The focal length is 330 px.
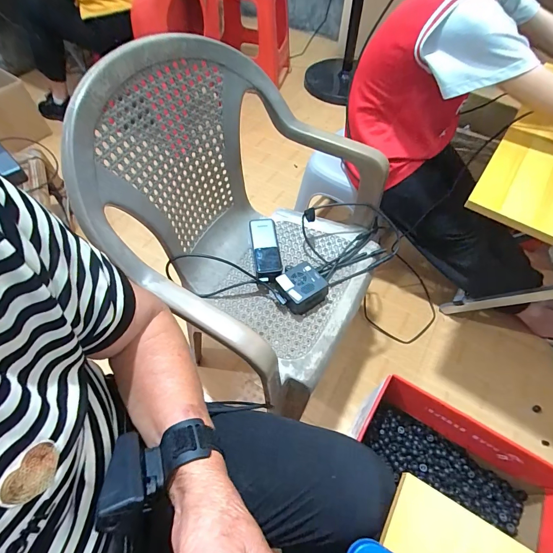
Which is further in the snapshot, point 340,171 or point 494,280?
point 494,280

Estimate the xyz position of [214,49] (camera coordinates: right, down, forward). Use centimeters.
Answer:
(-9.8, -36.1, 52.4)

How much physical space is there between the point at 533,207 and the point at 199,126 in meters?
0.555

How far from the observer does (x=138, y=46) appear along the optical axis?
0.445m

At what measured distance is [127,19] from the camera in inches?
43.01

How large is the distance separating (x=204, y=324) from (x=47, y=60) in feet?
5.042

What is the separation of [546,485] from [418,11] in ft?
2.928

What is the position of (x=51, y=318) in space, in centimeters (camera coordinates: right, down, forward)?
(-14.8, 2.8, 21.6)

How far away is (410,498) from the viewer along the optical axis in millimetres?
308

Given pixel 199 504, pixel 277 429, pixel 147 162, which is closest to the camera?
pixel 199 504

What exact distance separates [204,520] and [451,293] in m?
1.026

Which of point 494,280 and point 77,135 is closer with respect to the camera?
point 77,135

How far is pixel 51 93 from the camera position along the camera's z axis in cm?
148.4

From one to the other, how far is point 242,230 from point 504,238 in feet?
2.353

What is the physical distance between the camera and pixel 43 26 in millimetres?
1217

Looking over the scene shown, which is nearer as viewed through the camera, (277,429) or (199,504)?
(199,504)

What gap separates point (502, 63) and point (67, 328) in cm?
72.3

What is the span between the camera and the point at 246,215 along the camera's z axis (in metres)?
0.734

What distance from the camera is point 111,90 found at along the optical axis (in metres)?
0.427

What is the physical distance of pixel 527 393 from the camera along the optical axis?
2.821 ft

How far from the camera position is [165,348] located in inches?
12.89

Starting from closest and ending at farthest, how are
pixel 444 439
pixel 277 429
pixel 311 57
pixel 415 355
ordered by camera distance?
1. pixel 277 429
2. pixel 444 439
3. pixel 415 355
4. pixel 311 57

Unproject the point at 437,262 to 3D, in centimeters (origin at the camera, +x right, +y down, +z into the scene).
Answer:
(42.9, -3.9, 87.7)
